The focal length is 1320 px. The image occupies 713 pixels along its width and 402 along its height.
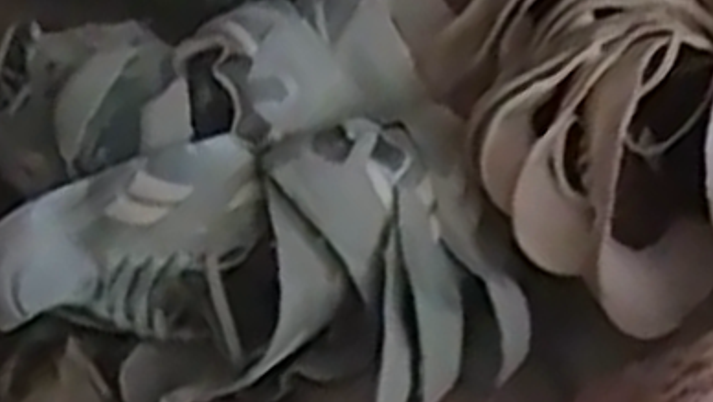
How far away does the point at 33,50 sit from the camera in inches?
40.82

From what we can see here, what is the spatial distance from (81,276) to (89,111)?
0.118m

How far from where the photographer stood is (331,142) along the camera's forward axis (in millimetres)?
875

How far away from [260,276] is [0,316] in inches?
6.95

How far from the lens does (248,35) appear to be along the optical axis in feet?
3.109

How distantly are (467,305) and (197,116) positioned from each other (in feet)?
0.758

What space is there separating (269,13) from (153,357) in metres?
0.261

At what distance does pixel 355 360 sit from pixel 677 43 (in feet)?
0.992

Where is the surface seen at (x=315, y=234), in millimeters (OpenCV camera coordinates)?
(-27, 21, 852)

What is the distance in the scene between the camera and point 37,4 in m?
1.157

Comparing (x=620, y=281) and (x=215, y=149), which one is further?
(x=215, y=149)

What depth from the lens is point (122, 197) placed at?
888mm

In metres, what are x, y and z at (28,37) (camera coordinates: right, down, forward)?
(-0.263, -0.131, 1.050)

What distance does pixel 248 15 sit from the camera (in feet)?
3.163

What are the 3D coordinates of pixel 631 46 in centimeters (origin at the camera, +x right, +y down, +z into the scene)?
(18.3, -10.3, 87.8)

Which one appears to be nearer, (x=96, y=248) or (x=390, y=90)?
(x=96, y=248)

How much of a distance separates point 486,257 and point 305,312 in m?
0.127

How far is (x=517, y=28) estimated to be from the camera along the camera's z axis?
1025mm

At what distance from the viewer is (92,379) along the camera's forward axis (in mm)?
911

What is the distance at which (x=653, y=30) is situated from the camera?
0.889m
